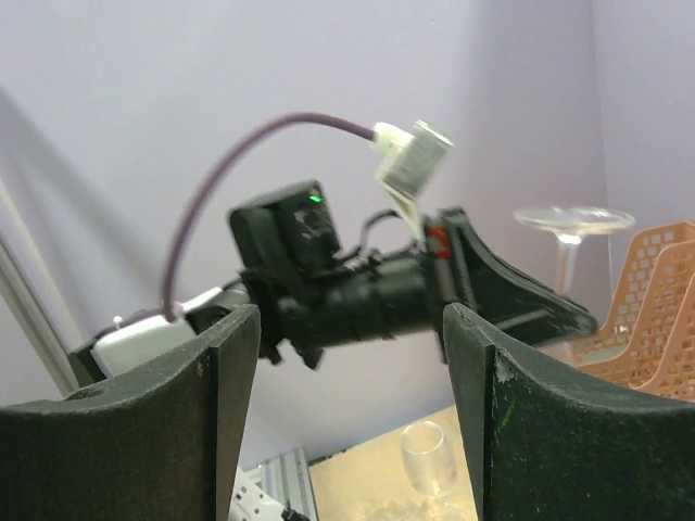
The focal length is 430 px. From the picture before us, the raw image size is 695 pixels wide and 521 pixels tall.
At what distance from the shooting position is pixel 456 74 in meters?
0.736

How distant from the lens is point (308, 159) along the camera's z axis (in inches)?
29.00

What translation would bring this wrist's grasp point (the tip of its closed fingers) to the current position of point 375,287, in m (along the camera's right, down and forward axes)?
(0.015, -0.002, 0.134)

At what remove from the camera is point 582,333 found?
281 mm

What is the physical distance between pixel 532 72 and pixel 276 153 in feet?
1.573

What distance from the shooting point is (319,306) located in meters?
0.292

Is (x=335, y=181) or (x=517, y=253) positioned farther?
(x=517, y=253)

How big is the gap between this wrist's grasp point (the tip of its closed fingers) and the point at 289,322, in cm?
15.9

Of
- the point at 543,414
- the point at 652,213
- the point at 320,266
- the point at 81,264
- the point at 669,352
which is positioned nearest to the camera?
the point at 543,414

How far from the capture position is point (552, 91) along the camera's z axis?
30.44 inches

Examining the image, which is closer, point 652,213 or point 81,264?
point 81,264

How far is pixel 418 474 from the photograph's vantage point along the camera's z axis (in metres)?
0.563

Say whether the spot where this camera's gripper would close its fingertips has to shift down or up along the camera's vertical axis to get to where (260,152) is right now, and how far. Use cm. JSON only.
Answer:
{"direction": "up", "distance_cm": 20.8}

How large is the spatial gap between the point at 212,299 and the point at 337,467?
566mm

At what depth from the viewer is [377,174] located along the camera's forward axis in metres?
0.765

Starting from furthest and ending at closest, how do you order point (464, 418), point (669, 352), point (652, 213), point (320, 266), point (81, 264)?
point (652, 213), point (81, 264), point (669, 352), point (320, 266), point (464, 418)

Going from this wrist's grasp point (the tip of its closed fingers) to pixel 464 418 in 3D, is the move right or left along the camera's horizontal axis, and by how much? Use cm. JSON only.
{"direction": "right", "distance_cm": 3.3}

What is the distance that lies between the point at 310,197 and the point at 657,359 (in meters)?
0.727

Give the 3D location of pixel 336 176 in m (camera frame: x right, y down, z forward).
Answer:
(-0.033, -0.159, 0.754)

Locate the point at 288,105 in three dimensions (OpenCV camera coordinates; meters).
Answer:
(-0.110, -0.265, 0.703)

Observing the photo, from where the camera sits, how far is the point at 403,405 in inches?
34.17

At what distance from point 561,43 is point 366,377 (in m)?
0.709

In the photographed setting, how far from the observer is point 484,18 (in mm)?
718

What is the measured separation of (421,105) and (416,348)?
1.489 ft

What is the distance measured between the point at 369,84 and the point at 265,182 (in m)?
0.243

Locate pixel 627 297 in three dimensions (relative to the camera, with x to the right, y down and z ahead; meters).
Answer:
(0.489, 0.057, 0.758)

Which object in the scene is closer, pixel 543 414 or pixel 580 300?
pixel 543 414
